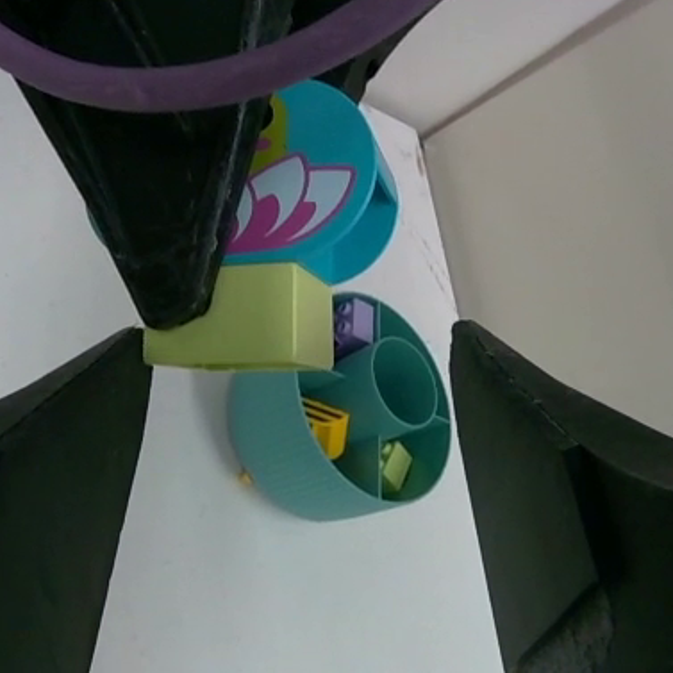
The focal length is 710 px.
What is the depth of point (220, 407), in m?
0.50
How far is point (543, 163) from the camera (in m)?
0.77
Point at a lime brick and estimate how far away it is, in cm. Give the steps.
Location: (243, 320)
Edge pixels: (238, 265), (238, 370)
Span in the image = 370 - 265 = 105 px
True span: about 2.0 cm
Depth = focal length * true span / span in the image = 710 * 2.0 / 105 = 13.5 cm
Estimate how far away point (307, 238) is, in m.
0.14
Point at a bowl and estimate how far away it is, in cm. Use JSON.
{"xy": [286, 456], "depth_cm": 43.9}
